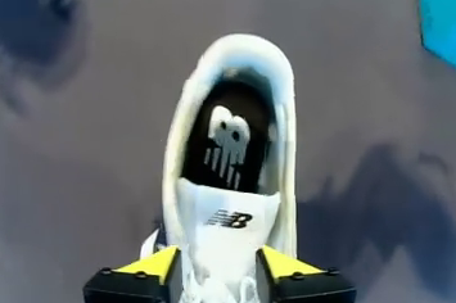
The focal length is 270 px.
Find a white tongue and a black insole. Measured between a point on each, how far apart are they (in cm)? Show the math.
White tongue: pixel (226, 224), depth ≈ 13.5 cm
Black insole: pixel (226, 147), depth ≈ 19.8 cm
Offset across the image ≈ 4.0 cm
Depth offset = 19.8 - 13.5 = 6.3 cm
Total distance = √(offset across the image² + depth offset²) = √(4.0² + 6.3²) = 7.5 cm
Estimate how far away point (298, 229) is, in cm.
24.4
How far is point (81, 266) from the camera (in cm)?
23.0
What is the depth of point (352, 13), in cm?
25.4
